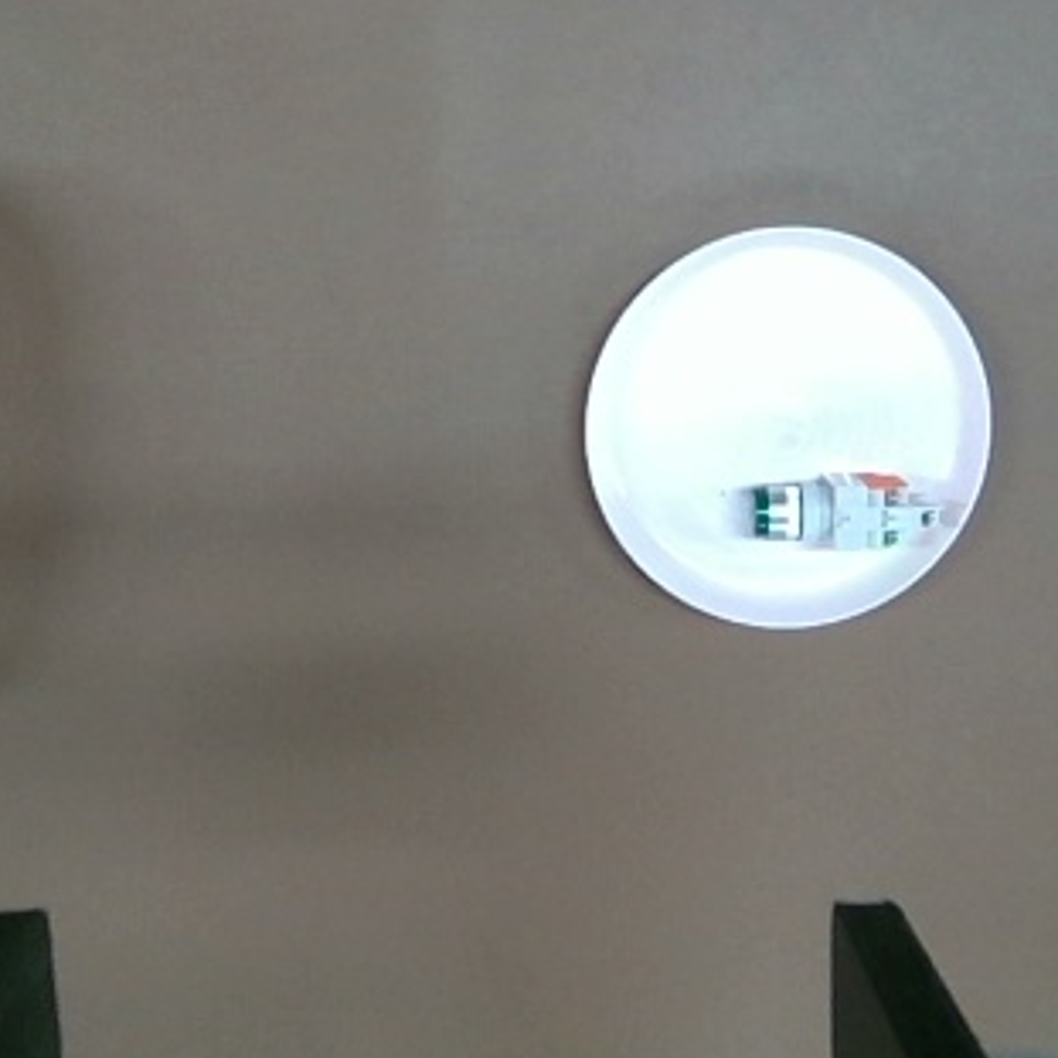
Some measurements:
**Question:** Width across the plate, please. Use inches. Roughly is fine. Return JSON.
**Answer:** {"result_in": 7}

